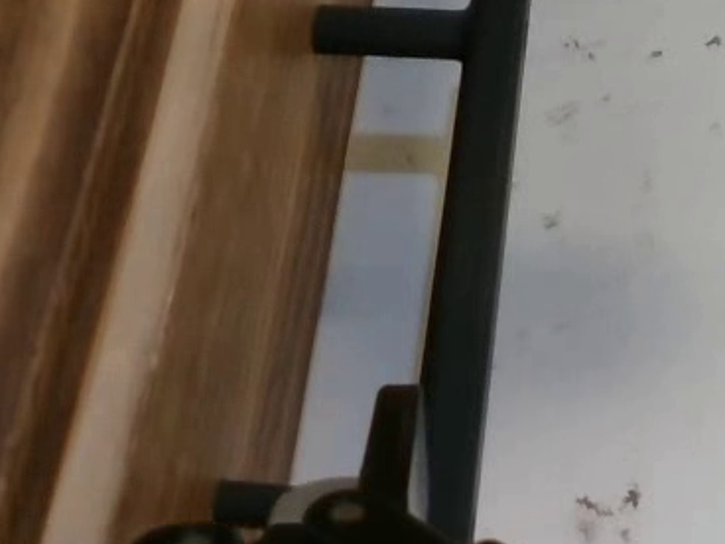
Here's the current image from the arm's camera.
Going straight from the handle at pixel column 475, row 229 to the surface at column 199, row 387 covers 8 cm.
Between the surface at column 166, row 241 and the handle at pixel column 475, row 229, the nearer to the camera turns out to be the surface at column 166, row 241.
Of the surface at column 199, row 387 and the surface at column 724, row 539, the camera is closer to the surface at column 199, row 387.
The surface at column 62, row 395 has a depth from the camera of 21 cm.
